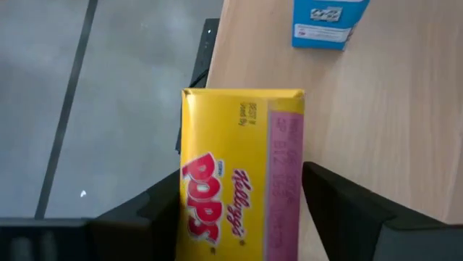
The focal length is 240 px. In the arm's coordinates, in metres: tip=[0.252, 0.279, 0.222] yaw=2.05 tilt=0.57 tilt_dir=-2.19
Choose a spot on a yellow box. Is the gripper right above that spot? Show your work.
Yellow box: pixel (242, 174)
Where the gripper would land: (254, 173)
Error right in the picture ≈ 0.005 m, ignoring height (the point only appears left of the landing spot because of the viewpoint)
Error up in the picture ≈ -0.001 m
Picture right, in the arm's axes = (cos(yaw), sin(yaw)) = (cos(2.05), sin(2.05)) = (-0.461, 0.887)
Picture up, in the arm's axes = (-sin(yaw), cos(yaw)) = (-0.887, -0.461)
Move = error right × picture right + error up × picture up = 0.005 × (-0.461, 0.887) + (-0.001) × (-0.887, -0.461) = (-0.001, 0.005) m
New position = tip + move = (0.252, 0.279) + (-0.001, 0.005) = (0.251, 0.284) m
Length of the move = √((-0.001)² + 0.005²) = 0.005 m
Lined up (within 0.02 m)? 0.005 < 0.02, so yes
